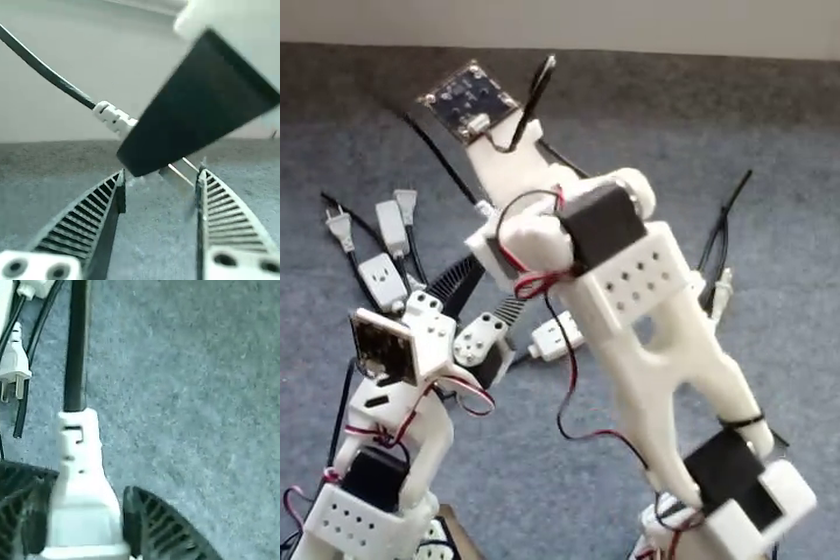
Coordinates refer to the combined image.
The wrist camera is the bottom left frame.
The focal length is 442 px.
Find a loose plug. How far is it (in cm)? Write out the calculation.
Location: (16, 374)
Edges: (10, 334), (17, 398)
Size in pixels = √((17 − 10)² + (398 − 334)²) = 64 px
Physical size ≈ 4.4 cm
Distance from the camera = focal length × physical size / size in pixels = 442 × 4.4 / 64 = 30.4 cm
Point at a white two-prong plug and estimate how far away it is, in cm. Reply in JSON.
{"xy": [81, 508], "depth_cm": 11.9}
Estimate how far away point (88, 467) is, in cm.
11.6
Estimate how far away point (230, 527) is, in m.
0.302
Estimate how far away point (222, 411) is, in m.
0.311
